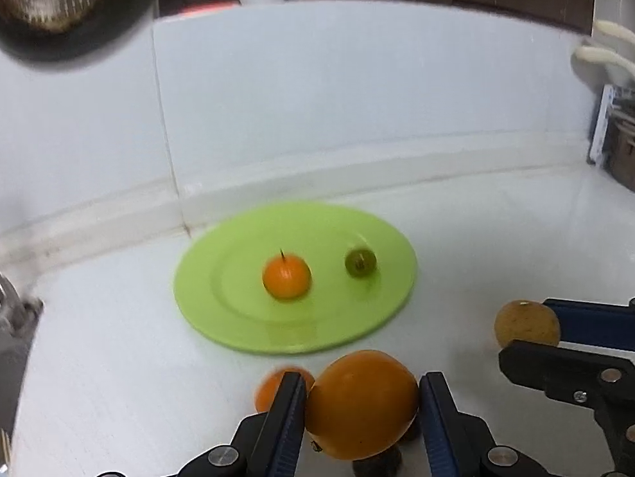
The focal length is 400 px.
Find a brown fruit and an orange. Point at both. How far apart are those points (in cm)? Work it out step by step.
Brown fruit: at (521, 320), depth ≈ 15.4 cm
Orange: at (361, 404), depth ≈ 10.9 cm
Offset across the image ≈ 6.9 cm
Depth offset = 15.4 − 10.9 = 4.5 cm
Total distance = √(offset across the image² + depth offset²) = √(6.9² + 4.5²) = 8.2 cm
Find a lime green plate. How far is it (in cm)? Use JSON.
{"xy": [222, 296], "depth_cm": 33.1}
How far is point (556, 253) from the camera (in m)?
0.40
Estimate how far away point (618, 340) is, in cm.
13.9
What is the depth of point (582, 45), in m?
0.52
